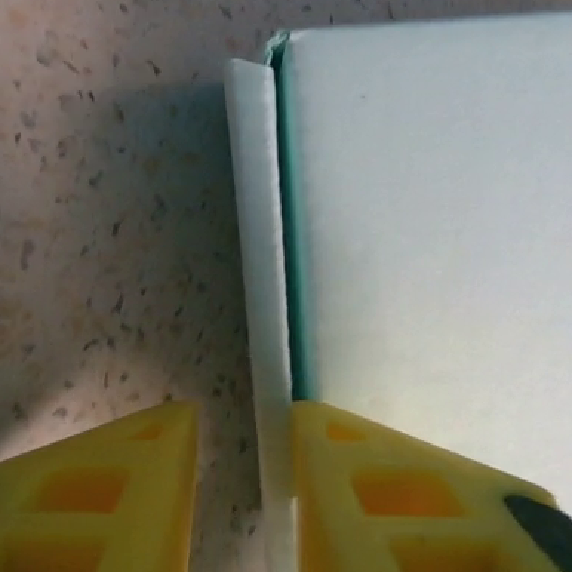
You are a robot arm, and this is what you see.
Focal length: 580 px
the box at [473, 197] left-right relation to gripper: Right
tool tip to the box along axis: 18 mm
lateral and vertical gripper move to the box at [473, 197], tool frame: Right by 37 mm and up by 34 mm
